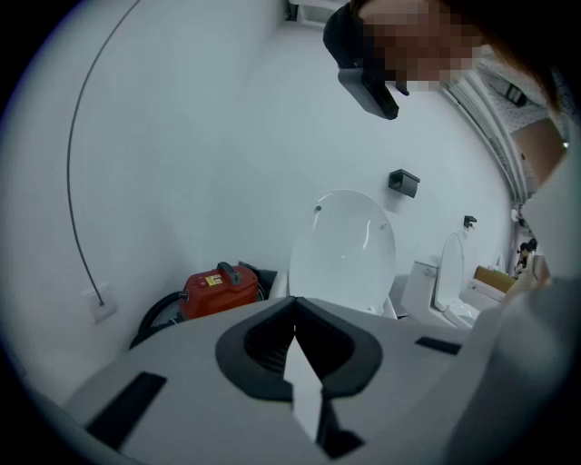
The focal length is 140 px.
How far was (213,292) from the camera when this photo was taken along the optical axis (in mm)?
382

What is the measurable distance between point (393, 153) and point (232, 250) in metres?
1.187

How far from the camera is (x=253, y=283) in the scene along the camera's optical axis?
1.610 ft

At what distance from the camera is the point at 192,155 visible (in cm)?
49.9

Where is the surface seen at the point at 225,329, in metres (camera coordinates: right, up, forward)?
(-0.036, -0.053, 0.060)

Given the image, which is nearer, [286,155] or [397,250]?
[286,155]

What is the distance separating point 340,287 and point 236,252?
58.7cm

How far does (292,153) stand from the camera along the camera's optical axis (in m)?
0.697

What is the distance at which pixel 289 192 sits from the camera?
0.722 m

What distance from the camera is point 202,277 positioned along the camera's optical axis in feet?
1.446

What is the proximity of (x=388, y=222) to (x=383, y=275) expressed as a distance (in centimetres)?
19.1

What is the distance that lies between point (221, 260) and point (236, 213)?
289mm

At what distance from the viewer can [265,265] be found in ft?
2.509

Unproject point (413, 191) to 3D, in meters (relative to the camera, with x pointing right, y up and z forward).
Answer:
(0.738, 0.246, 0.657)

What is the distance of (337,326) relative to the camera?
0.211 ft

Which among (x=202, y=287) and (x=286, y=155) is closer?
(x=202, y=287)

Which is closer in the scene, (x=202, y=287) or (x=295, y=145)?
(x=202, y=287)
